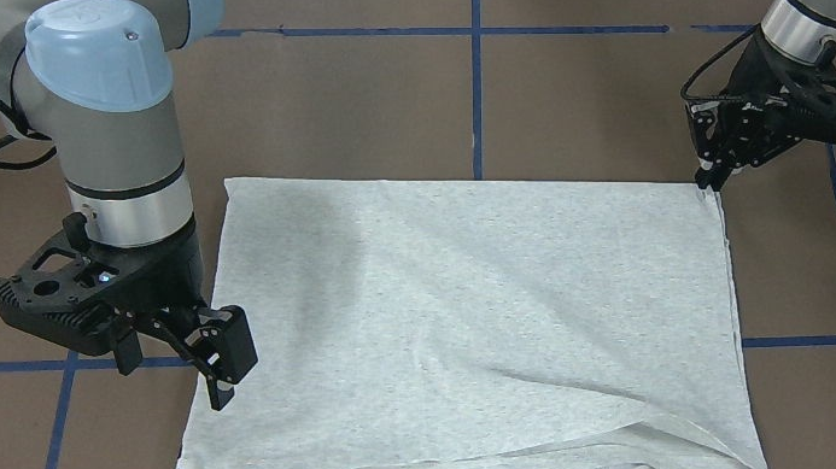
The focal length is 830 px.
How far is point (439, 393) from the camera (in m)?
0.809
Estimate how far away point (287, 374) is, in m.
0.807
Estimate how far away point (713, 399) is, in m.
0.799
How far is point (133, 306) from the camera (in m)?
0.595
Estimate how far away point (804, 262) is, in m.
0.889
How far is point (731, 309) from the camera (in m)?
0.843
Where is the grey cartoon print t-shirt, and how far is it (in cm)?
(440, 363), 80.9 cm
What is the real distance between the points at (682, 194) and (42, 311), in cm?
60.7
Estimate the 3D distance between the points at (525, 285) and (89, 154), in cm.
43.1
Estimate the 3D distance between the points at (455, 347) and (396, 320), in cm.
6.8
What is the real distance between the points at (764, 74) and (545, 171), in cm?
26.3
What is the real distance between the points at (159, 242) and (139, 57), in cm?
13.4
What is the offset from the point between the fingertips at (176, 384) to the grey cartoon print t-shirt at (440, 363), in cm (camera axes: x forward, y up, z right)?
11.0, 0.1, 20.9
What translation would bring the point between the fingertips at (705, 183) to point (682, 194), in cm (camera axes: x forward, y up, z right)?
-0.6, -1.2, -2.6
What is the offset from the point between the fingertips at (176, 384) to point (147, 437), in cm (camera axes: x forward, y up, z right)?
8.6, -6.5, -6.4
